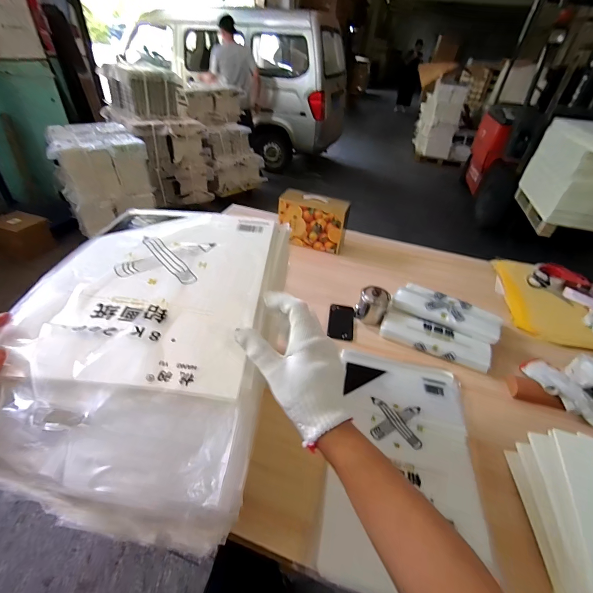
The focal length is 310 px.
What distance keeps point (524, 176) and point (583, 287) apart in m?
1.611

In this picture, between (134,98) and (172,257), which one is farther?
(134,98)

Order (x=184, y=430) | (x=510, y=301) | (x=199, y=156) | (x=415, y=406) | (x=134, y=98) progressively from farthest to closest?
(x=199, y=156) → (x=134, y=98) → (x=510, y=301) → (x=415, y=406) → (x=184, y=430)

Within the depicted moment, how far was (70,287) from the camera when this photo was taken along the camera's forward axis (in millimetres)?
373

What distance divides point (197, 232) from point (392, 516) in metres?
0.452

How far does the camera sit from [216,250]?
1.569 ft

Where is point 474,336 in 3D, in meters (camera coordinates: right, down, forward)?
(0.477, 0.107, 0.843)

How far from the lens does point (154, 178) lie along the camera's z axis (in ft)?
7.888

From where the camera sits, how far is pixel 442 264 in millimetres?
1401

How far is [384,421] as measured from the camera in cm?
70.0

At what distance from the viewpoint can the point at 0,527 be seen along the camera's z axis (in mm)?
1095

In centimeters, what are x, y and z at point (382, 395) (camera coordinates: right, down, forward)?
(20.4, 23.6, 74.4)

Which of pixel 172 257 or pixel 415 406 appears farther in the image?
pixel 415 406

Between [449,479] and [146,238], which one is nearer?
[146,238]

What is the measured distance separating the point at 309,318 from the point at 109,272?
273mm

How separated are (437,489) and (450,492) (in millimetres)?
24

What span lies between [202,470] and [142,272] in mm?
274

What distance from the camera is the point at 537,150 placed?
2.182 metres

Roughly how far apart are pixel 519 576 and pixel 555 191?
2.096 m

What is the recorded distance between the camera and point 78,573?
3.434 ft

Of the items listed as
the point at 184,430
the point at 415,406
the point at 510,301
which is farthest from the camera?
the point at 510,301

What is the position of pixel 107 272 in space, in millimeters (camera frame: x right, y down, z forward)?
(-246, -32, 406)

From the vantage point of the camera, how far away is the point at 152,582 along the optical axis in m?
1.041
